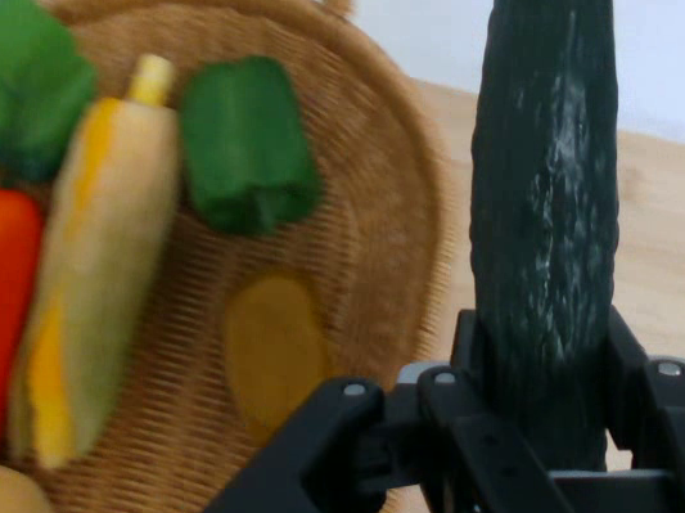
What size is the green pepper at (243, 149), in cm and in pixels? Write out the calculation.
Physical size ≈ 9.1 cm
Opposite edges: (219, 64), (268, 233)
Size in pixels = √((268 - 219)² + (233 - 64)²) = 176 px
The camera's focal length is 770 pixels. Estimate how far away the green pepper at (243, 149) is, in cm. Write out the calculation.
Depth = focal length · physical size / size in pixels = 770 · 9.1 / 176 = 39.8 cm
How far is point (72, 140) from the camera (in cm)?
39.5
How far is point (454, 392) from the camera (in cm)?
14.3
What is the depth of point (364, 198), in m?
0.438
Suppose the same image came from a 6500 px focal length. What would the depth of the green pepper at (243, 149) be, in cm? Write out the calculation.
Depth = focal length · physical size / size in pixels = 6500 · 9.1 / 176 = 336.1 cm
